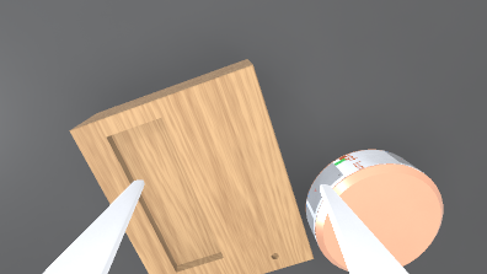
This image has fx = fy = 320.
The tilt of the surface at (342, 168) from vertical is 0 degrees.
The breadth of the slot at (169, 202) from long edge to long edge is 1.3 inches.
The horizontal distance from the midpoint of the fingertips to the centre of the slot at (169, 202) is 1.7 inches.
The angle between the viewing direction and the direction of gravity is 18 degrees.
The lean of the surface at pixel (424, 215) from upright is 90 degrees.
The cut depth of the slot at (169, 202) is 0.3 inches.
